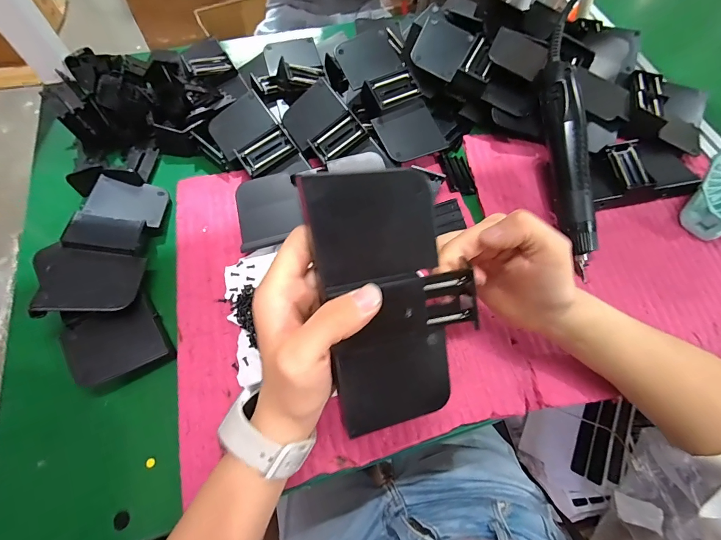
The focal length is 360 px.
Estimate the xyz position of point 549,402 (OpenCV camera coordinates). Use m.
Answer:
(0.160, 0.112, 0.304)

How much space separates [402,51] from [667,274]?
1.296 ft

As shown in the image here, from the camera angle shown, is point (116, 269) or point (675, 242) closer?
point (116, 269)

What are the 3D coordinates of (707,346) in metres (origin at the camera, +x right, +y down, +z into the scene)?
(0.335, 0.073, 0.341)

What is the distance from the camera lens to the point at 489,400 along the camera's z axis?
31.8cm

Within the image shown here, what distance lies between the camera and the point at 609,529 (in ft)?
2.299

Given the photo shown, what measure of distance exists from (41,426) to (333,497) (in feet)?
1.142

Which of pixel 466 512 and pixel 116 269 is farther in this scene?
pixel 466 512

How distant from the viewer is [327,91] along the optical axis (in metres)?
0.426

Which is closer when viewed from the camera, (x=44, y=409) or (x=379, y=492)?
(x=44, y=409)

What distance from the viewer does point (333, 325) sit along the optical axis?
188 millimetres

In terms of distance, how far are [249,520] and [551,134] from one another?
0.432 metres

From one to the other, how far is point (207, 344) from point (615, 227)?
1.455ft

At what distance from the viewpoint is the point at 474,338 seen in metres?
0.340

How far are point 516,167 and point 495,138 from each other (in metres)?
0.054

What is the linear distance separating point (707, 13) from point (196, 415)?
1664mm

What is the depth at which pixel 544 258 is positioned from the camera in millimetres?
226

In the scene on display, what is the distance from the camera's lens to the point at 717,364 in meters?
0.280

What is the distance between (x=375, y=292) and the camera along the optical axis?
195mm

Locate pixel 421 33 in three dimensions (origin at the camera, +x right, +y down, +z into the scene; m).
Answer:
(0.076, -0.291, 0.437)

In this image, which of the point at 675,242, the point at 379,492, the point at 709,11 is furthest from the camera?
the point at 709,11

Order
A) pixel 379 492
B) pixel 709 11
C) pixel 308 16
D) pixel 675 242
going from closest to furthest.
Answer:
pixel 675 242 → pixel 379 492 → pixel 308 16 → pixel 709 11

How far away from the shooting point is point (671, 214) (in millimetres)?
404
